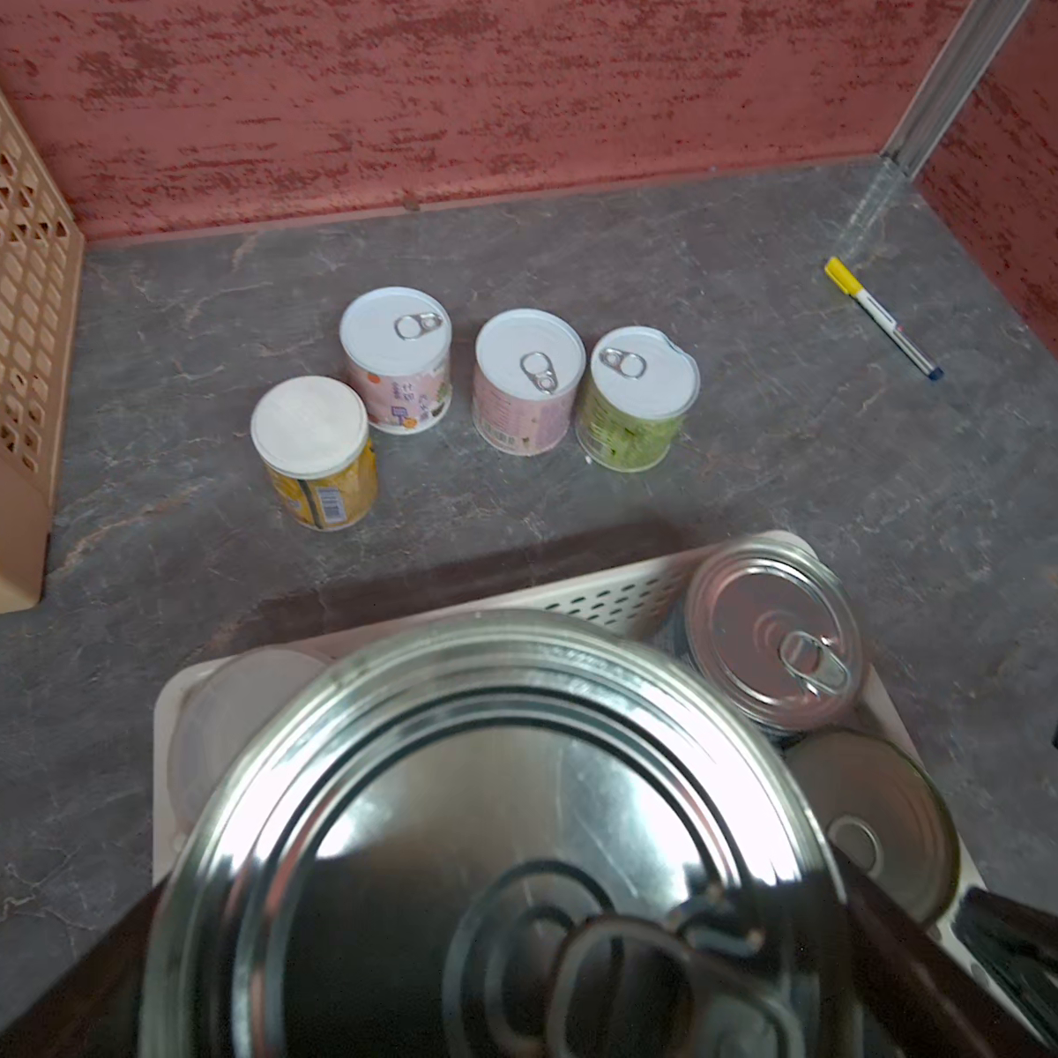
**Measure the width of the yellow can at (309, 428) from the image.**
6.2 centimetres

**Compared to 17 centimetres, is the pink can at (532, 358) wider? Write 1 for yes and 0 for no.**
0

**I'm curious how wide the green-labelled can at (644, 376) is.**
6.9 centimetres

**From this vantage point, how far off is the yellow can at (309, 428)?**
34.9 centimetres

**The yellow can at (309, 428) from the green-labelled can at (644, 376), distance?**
22.1 centimetres

